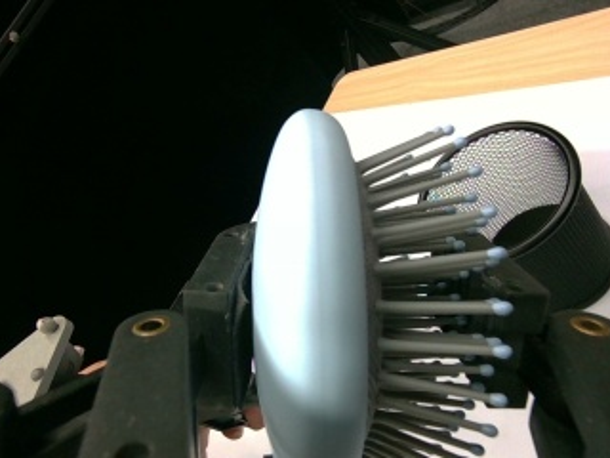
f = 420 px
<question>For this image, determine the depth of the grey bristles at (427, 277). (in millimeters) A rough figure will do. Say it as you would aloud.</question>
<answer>Seventy-nine millimetres</answer>
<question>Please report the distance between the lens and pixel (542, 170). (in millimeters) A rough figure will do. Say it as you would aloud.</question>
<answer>Two hundred fifty-four millimetres</answer>
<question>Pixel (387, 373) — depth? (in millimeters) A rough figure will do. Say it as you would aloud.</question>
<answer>Seventy-seven millimetres</answer>
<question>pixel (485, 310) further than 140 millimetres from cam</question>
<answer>No</answer>
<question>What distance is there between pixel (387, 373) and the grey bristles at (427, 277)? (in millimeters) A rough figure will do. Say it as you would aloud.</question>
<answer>Nineteen millimetres</answer>
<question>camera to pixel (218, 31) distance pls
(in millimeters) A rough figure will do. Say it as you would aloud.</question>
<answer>One thousand two hundred seventy-one millimetres</answer>
